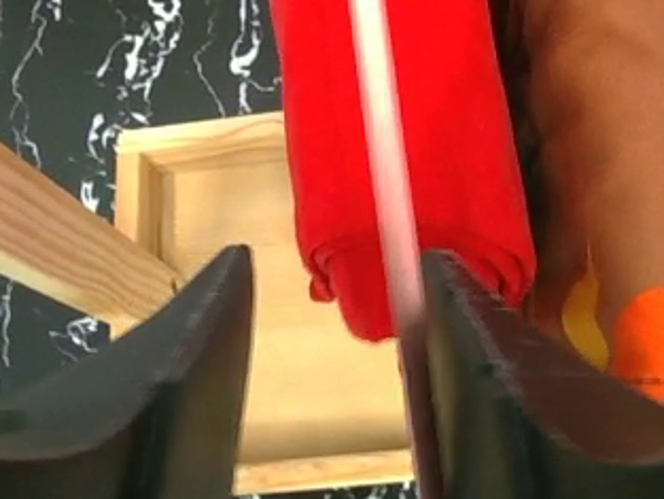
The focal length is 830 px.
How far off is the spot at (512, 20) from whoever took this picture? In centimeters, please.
About 24.5 cm.
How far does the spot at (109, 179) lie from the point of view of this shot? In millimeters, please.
Looks like 614 mm.
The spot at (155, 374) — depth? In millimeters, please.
Depth: 88 mm.
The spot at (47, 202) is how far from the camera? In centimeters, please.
Maybe 38.2 cm.
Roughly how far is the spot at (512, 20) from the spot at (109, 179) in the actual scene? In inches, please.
Best guess: 16.9 in.
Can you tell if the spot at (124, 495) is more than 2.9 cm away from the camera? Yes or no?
yes
